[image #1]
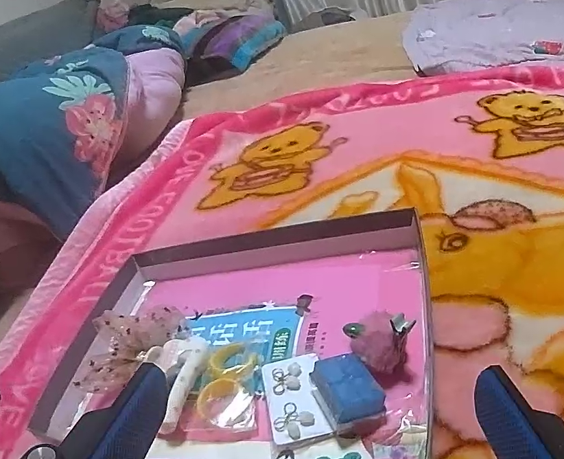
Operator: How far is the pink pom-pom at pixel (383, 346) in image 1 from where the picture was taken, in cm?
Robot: about 24.0 centimeters
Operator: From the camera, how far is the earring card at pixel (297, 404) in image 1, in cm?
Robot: about 25.1 centimeters
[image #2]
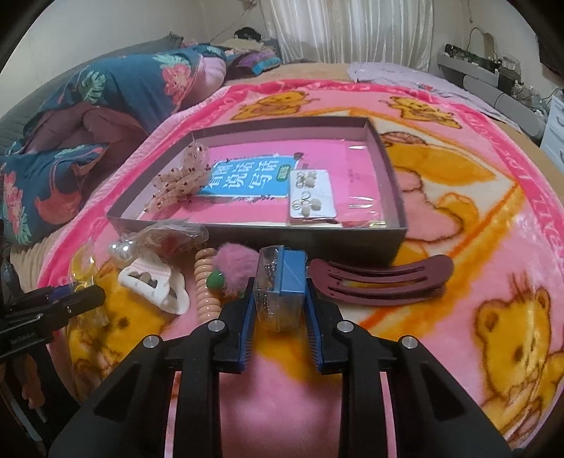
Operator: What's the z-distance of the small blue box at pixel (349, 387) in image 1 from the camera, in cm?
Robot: about 22.8 centimeters
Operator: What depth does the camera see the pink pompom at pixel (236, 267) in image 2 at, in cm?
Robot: about 13.4 centimeters
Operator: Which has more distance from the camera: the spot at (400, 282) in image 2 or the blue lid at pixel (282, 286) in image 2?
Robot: the spot at (400, 282) in image 2
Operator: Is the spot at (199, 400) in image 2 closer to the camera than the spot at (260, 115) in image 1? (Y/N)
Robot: Y
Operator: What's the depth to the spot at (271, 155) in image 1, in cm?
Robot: about 62.0 centimeters
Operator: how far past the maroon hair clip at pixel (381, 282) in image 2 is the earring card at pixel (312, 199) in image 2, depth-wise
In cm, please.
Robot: about 5.7 centimeters
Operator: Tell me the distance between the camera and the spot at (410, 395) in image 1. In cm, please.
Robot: about 23.8 centimeters
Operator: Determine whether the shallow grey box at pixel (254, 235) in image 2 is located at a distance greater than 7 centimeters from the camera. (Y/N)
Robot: Y
